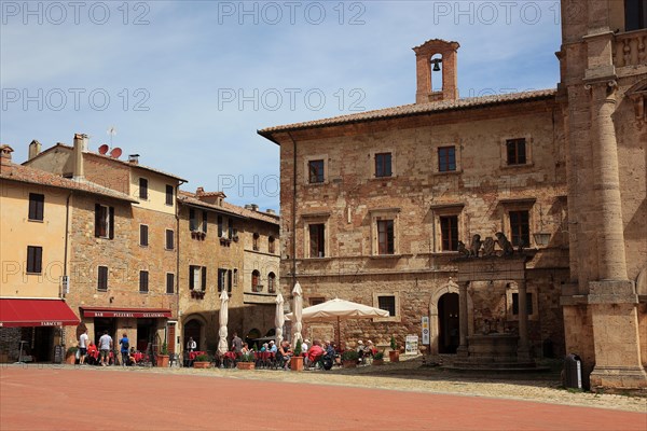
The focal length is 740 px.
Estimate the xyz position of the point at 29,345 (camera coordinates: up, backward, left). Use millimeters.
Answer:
(-5686, -32562, 12859)

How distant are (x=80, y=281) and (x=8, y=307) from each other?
4.18m

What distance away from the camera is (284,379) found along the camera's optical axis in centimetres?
1953

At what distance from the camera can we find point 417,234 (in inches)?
1244

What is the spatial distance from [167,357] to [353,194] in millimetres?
11235

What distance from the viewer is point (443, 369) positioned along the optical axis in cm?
2345

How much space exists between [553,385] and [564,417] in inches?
252

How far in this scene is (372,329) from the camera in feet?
106

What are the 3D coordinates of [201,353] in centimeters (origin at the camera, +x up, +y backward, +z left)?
(-489, -2623, 432)

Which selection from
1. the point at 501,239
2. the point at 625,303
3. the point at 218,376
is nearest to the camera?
the point at 625,303

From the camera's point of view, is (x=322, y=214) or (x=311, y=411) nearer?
(x=311, y=411)

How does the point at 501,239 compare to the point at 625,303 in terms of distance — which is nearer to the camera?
the point at 625,303

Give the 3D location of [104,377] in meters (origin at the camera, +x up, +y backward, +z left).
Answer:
(-4.19, -19.20, 5.66)

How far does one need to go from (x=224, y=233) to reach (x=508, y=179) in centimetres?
1968

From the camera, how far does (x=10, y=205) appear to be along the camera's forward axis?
31750 millimetres

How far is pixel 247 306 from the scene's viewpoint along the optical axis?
4594cm

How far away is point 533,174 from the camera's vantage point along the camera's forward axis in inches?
1182

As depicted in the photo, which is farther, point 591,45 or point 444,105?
point 444,105

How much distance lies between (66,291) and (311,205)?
11641mm

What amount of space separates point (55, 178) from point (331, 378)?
20.0 metres

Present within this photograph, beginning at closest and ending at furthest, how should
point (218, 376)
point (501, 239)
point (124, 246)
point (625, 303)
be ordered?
point (625, 303), point (218, 376), point (501, 239), point (124, 246)

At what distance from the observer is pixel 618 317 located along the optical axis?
1683cm

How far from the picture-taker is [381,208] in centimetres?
3225
